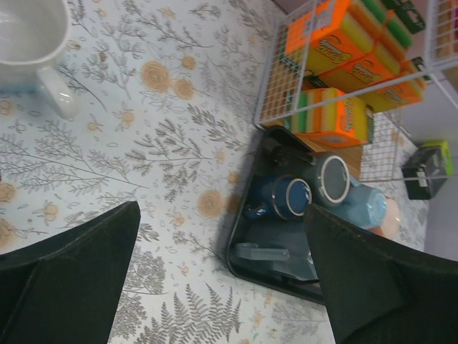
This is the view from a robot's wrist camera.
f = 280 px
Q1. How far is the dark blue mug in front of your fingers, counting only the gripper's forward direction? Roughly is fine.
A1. 13 cm.

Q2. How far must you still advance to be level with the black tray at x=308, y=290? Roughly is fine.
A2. 8 cm.

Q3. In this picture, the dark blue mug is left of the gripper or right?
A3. Right.

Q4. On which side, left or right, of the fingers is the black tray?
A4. Right.

